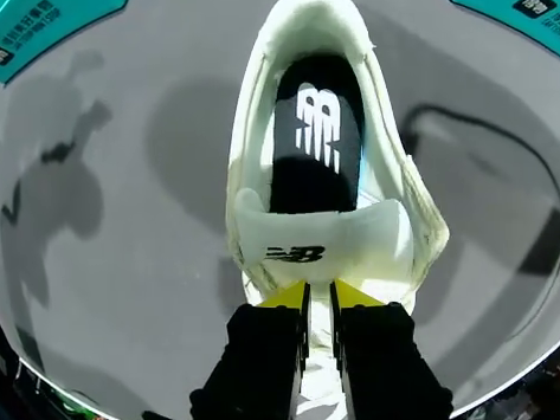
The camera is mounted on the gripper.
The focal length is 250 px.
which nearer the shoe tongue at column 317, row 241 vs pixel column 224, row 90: shoe tongue at column 317, row 241
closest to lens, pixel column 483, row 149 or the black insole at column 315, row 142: black insole at column 315, row 142
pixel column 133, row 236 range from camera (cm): 21
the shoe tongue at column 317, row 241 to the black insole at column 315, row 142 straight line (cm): 7
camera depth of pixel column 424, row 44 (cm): 18
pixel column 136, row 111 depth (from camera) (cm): 20
